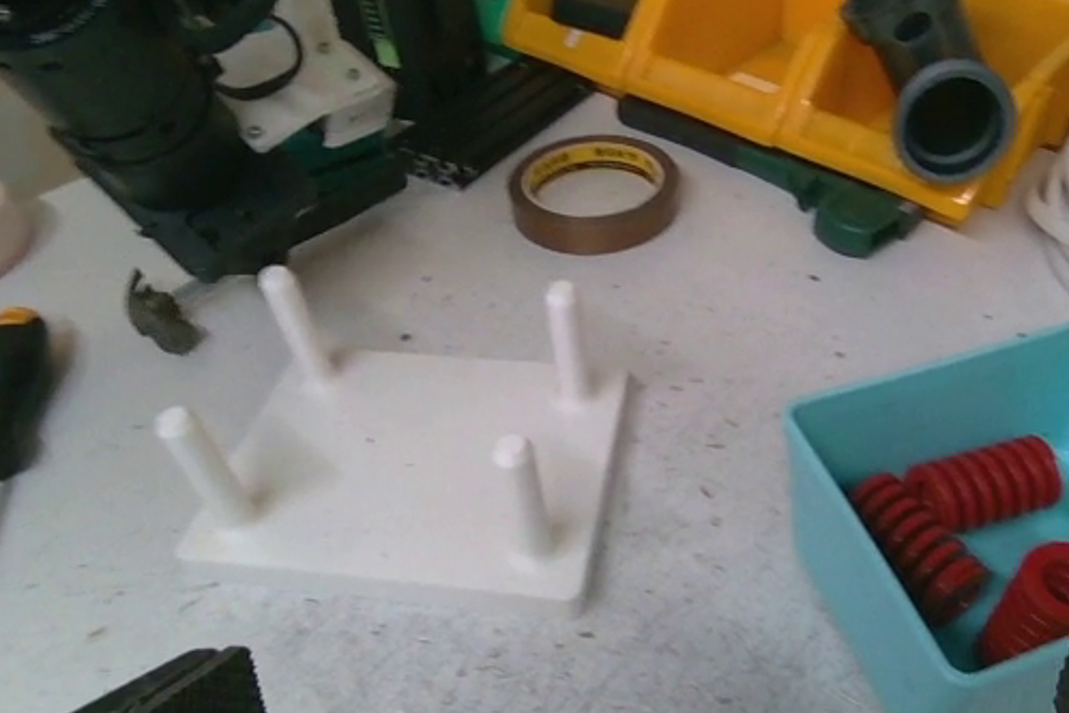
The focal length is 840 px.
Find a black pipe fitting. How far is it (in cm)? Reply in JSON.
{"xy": [934, 54], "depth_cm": 40.6}
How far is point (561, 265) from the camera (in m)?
0.454
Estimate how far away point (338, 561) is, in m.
0.311
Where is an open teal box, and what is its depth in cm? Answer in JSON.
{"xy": [934, 686], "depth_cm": 22.2}
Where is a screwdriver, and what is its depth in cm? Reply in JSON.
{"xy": [1, 385], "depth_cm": 37.6}
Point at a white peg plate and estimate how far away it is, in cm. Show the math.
Location: (398, 484)
Opposite edges: (158, 416), (618, 453)
Span in the image = √((618 − 158)² + (453 − 416)²) = 461 px
Physical span ≈ 16.9 cm
Depth = focal length × physical span ÷ span in the image = 840 × 16.9 ÷ 461 = 30.8 cm
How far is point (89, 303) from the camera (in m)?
0.444
